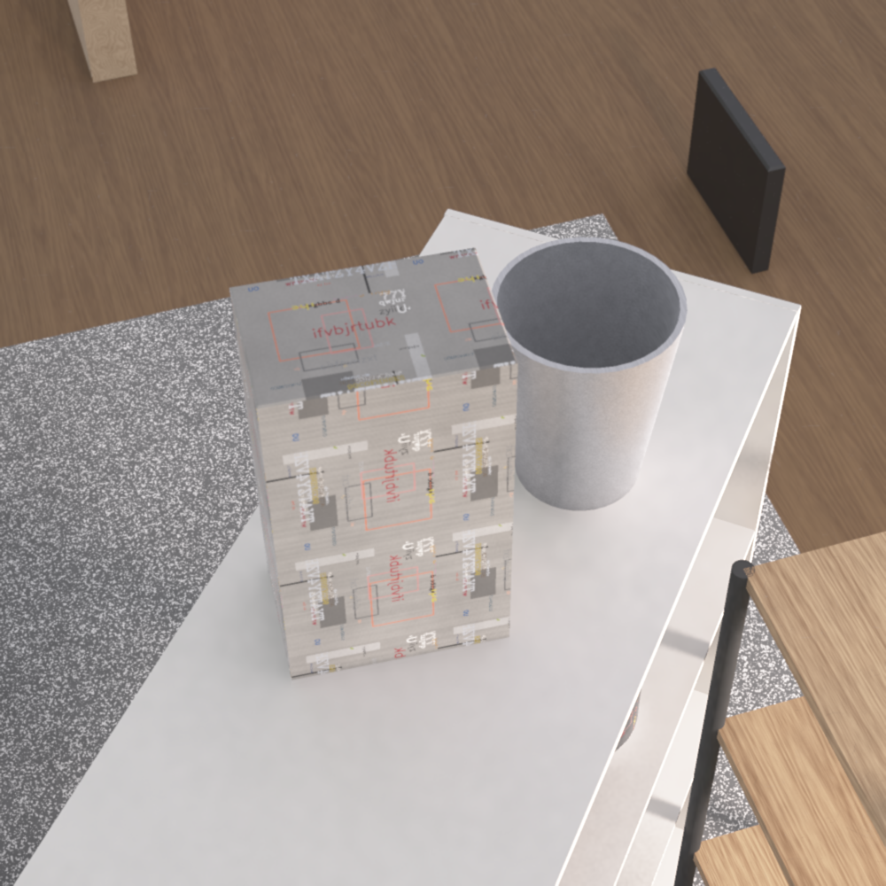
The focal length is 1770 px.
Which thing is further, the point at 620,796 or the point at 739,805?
the point at 739,805

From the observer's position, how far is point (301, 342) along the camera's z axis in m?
0.655

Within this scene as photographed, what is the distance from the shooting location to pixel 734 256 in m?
2.959

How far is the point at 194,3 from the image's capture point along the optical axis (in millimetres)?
3464

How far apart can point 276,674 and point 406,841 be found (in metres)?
0.099

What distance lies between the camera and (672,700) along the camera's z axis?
3.165 feet

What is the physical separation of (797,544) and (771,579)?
1666 millimetres

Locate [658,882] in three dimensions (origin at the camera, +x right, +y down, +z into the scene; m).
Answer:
(0.156, 0.319, 1.283)

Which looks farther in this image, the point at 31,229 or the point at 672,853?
the point at 31,229

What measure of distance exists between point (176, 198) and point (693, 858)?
214.4 cm

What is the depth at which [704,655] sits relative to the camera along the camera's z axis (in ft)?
3.229

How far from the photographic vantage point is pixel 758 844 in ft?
3.733

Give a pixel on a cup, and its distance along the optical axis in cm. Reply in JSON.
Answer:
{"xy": [595, 327], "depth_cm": 82.2}

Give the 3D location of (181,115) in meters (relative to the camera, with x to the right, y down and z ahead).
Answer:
(-0.478, -0.597, 3.227)

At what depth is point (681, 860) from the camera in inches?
45.13

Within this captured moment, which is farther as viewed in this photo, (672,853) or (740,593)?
(672,853)

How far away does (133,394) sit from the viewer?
162.1 cm

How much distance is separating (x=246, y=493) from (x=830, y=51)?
7.080 ft
